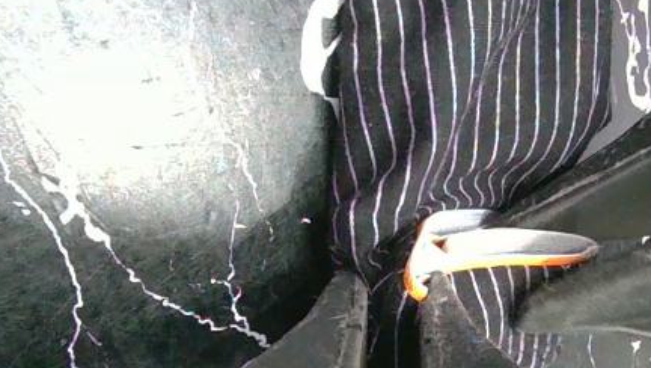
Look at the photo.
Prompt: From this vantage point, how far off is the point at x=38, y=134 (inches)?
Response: 4.1 inches

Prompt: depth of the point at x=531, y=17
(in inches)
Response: 6.2 inches

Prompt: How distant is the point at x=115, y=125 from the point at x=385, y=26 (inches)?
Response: 2.3 inches

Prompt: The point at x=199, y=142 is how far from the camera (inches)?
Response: 4.8 inches

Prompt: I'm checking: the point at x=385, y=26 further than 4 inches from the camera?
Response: yes

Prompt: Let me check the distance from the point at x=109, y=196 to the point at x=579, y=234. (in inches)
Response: 4.5 inches

